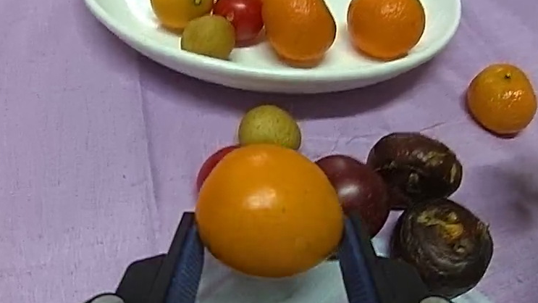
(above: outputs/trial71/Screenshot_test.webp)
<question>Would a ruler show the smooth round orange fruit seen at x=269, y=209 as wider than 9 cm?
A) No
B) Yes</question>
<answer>A)</answer>
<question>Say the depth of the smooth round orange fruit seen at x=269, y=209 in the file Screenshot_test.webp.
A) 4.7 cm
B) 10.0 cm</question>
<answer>B)</answer>
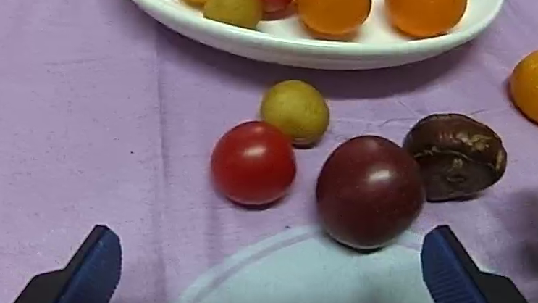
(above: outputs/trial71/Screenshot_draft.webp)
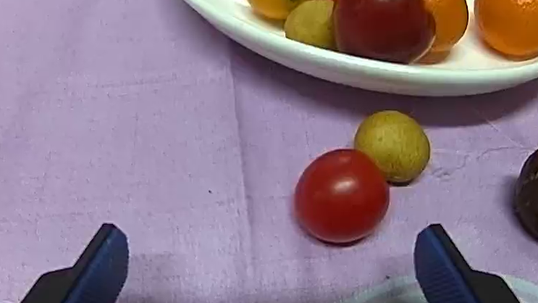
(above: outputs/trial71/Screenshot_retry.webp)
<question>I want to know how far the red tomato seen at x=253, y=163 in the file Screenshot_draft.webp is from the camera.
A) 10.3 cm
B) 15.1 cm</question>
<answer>B)</answer>
